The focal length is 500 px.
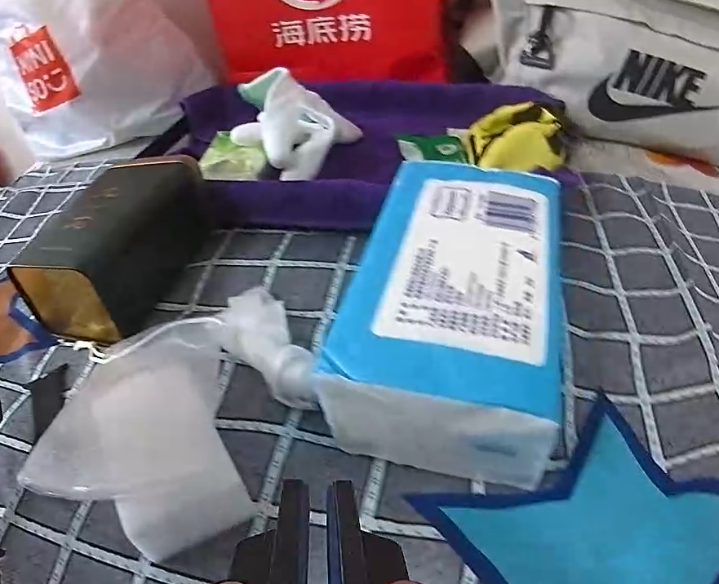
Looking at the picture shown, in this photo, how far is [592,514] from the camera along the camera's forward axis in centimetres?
17.5

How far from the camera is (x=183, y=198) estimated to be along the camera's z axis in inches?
12.07

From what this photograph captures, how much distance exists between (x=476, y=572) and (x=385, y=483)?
5.4 cm

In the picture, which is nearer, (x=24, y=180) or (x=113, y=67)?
(x=113, y=67)

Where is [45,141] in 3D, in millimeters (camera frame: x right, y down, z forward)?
(-372, -199, 508)

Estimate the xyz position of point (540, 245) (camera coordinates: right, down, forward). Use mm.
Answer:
(82, -23, 217)

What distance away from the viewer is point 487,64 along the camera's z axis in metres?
0.456

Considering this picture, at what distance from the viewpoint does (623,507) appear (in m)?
0.174

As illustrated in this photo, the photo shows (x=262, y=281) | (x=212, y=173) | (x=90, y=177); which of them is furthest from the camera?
(x=90, y=177)

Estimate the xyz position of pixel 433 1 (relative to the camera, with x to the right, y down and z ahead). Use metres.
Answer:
(0.073, -0.273, 0.409)

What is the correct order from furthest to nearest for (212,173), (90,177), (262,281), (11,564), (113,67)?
(90,177) > (113,67) > (212,173) > (262,281) > (11,564)

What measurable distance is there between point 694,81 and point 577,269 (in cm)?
26.9

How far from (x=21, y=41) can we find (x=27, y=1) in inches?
1.92

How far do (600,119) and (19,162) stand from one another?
35.52 inches

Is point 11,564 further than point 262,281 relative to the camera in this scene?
No

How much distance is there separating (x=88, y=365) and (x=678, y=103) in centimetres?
52.2

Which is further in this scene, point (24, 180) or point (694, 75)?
point (24, 180)

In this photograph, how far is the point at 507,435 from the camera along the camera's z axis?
0.553ft

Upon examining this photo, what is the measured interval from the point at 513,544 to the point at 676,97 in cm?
42.3

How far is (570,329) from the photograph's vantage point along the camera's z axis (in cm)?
25.4

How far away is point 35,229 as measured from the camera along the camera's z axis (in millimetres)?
402

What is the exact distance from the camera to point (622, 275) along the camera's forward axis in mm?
285

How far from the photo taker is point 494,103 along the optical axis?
436mm
